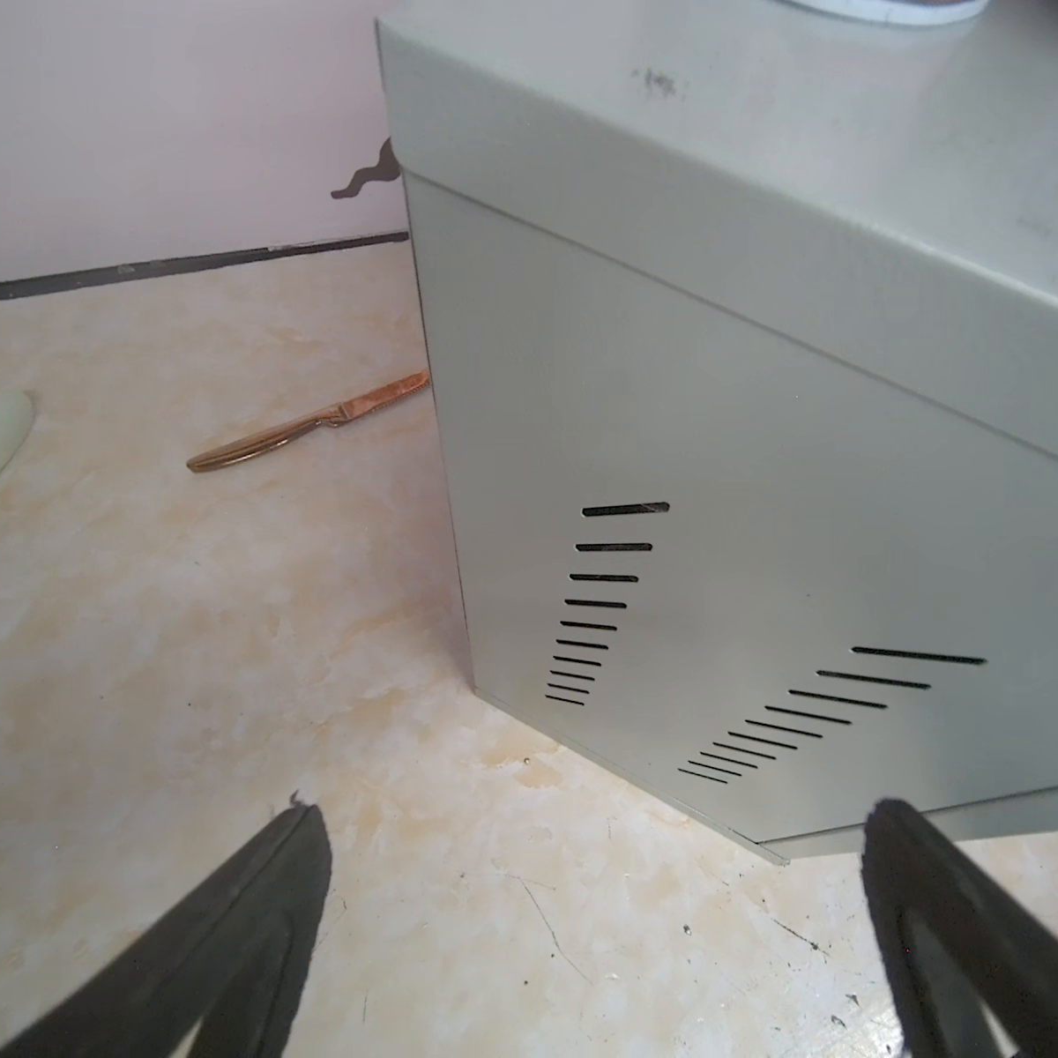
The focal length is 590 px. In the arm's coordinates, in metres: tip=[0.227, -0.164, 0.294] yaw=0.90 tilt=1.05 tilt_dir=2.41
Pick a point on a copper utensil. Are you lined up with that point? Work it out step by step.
Copper utensil: at (377, 398)
Spot straight below the gripper: (531, 898)
Gap right in the image: about -0.137 m
Gap up in the image: about 0.323 m
Image right, in the arm's axes = (cos(yaw), sin(yaw)) = (cos(0.90), sin(0.90)) = (0.622, 0.783)
Image up, in the arm's axes = (-sin(yaw), cos(yaw)) = (-0.783, 0.622)
Move = gap right * image right + gap up * image up = -0.137 * (0.622, 0.783) + 0.323 * (-0.783, 0.622) = (-0.338, 0.094) m
Goal = tip + move = (0.227, -0.164) + (-0.338, 0.094) = (-0.111, -0.070) m
Distance to move = sqrt((-0.338)^2 + 0.094^2) = 0.351 m
Lined up (within 0.02 m)? 0.351 >= 0.02, so no
